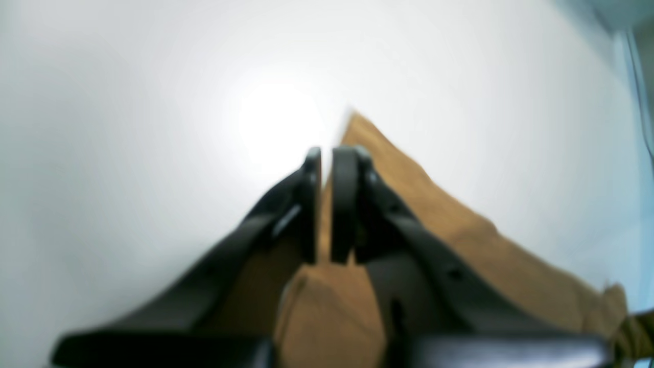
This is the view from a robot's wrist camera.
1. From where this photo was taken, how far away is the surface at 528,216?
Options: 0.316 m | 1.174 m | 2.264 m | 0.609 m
0.316 m
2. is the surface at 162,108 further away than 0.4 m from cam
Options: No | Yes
No
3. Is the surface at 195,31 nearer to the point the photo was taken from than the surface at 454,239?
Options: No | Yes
Yes
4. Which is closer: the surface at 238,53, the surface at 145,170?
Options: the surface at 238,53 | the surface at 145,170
the surface at 145,170
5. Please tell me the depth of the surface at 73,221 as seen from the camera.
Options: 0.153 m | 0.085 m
0.153 m
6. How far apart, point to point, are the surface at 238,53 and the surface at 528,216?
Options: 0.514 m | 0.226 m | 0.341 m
0.341 m
